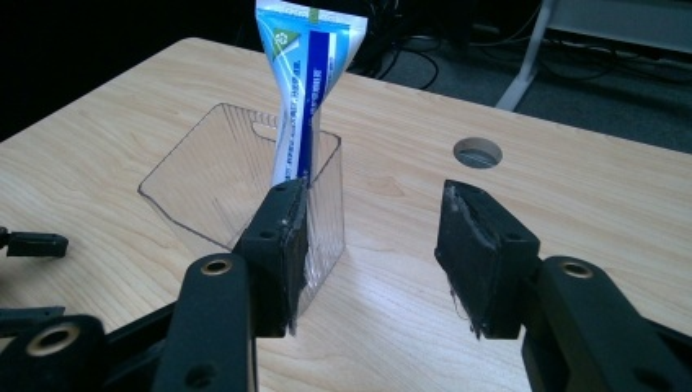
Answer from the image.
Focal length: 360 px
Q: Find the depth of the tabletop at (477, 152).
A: 39.6 cm
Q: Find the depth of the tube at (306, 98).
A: 18.5 cm
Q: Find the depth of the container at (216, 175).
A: 28.4 cm
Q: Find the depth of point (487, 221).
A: 8.1 cm
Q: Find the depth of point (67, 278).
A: 31.3 cm
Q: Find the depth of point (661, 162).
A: 34.7 cm
